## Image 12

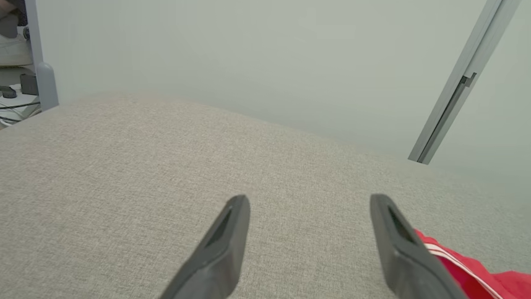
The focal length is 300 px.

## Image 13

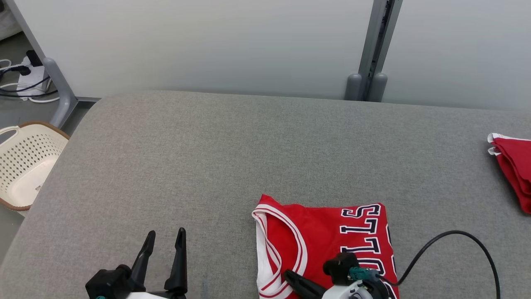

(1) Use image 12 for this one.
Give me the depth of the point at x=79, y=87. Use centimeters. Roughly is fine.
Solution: 82 cm.
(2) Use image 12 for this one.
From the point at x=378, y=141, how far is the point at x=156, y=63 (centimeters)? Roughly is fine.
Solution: 56 cm.
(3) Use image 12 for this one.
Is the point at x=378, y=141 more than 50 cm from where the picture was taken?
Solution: Yes.
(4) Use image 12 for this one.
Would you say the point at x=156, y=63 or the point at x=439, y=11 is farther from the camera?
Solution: The point at x=156, y=63.
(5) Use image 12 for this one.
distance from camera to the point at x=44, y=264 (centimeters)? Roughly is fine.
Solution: 22 cm.
